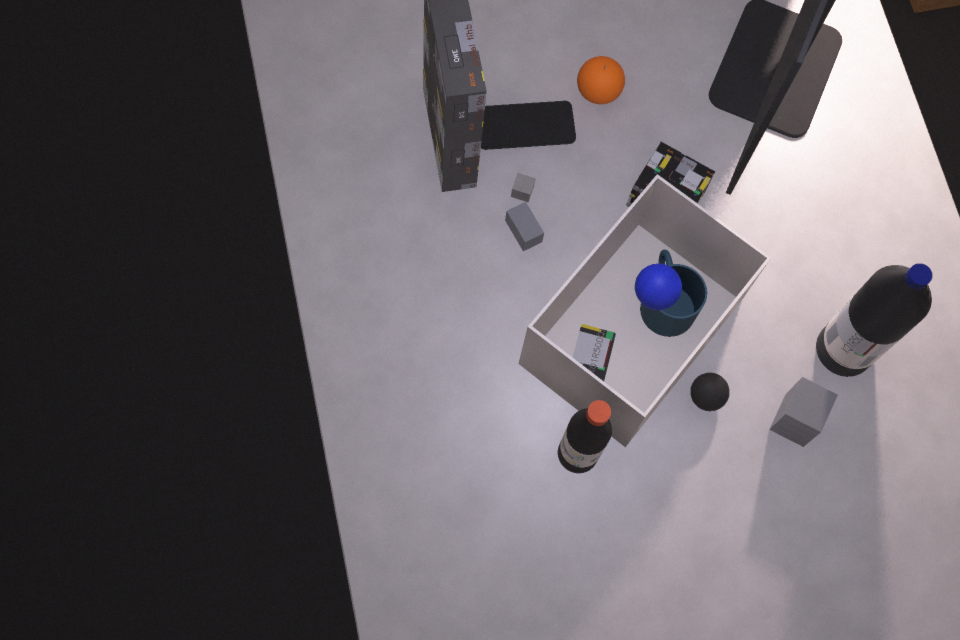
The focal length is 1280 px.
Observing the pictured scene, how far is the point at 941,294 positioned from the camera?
1.978 m

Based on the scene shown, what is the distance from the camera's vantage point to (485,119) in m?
2.031

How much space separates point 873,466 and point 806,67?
0.661 metres

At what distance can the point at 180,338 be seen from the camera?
2.576 m

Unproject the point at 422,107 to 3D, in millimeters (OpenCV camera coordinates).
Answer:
(-92, -338, 2042)

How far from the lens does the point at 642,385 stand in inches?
74.93

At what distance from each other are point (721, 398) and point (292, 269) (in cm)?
66.6

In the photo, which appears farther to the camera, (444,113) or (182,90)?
(182,90)

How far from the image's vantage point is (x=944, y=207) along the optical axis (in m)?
2.027

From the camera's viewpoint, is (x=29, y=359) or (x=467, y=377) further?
(x=29, y=359)

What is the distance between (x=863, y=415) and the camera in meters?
1.907

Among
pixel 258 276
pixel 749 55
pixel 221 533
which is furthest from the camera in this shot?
pixel 258 276

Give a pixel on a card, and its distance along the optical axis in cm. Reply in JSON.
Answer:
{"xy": [594, 349], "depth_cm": 191.7}

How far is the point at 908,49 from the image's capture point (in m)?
2.879

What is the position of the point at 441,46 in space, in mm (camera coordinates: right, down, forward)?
(-52, -370, 1735)

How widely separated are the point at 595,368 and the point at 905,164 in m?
0.617

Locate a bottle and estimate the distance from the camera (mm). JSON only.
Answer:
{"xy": [875, 319], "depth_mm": 1721}

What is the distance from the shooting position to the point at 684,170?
6.377ft

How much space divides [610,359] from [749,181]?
1.240ft
